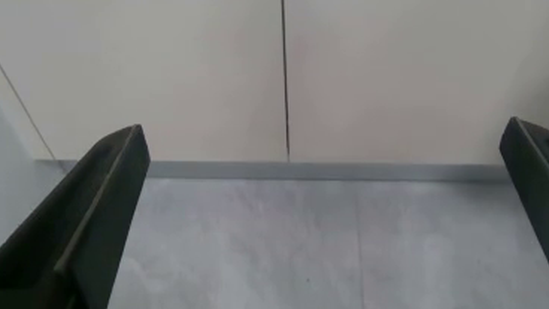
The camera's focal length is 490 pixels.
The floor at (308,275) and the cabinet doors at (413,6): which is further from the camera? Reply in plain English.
Of the floor at (308,275) and the cabinet doors at (413,6), the one farther from the camera is the floor.
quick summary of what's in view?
Two open gripper fingers at the edges, with pale flat panels above a grey floor and nothing between the fingers.
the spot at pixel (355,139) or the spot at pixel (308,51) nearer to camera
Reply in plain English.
Depth-wise, of the spot at pixel (355,139) and the spot at pixel (308,51), the nearer is the spot at pixel (308,51).
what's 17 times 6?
It's 102.
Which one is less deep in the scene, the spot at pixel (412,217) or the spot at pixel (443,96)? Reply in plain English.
Of the spot at pixel (412,217) and the spot at pixel (443,96), the camera is closer to the spot at pixel (443,96).
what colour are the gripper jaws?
The gripper jaws are black.
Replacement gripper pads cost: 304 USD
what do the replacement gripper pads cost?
The replacement gripper pads cost 304 USD.
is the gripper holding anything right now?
No, it's empty.
